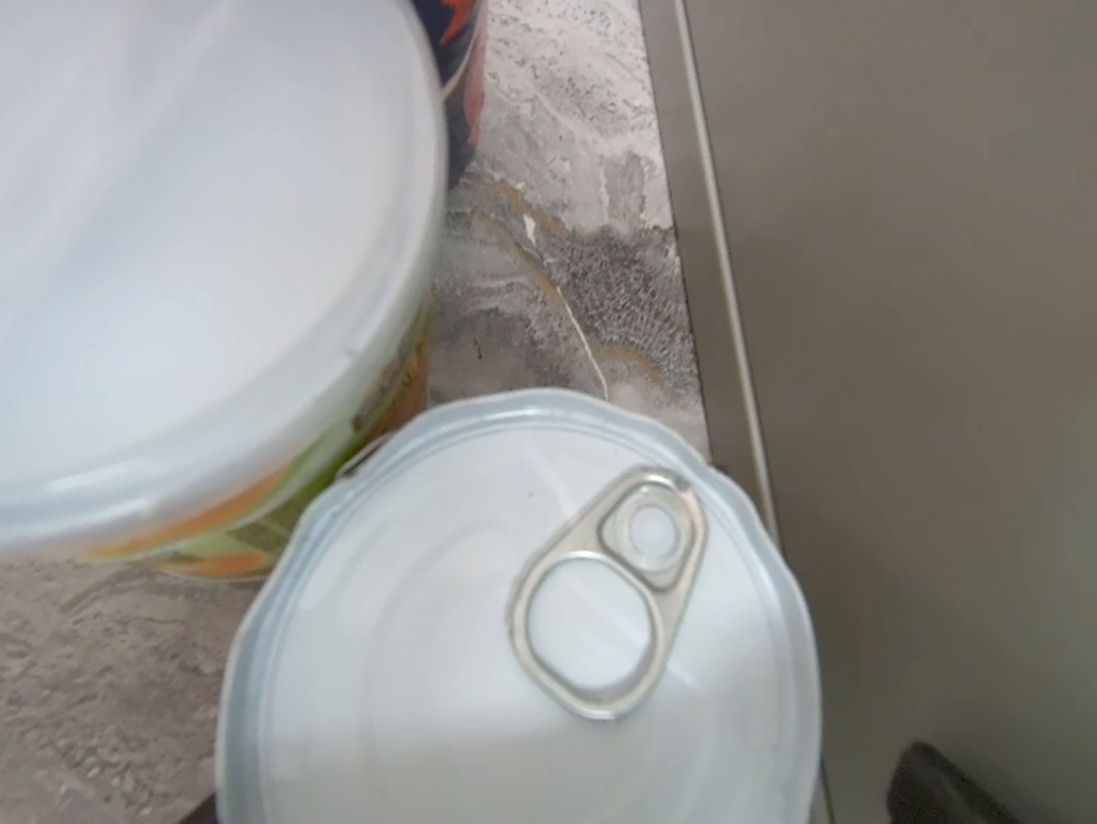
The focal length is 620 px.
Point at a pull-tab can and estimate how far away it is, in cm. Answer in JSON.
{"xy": [517, 676], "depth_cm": 7.7}
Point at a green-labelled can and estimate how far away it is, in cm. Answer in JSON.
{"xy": [59, 200], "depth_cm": 5.2}
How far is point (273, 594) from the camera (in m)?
0.07
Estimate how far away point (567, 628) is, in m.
0.08
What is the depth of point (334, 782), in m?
0.07
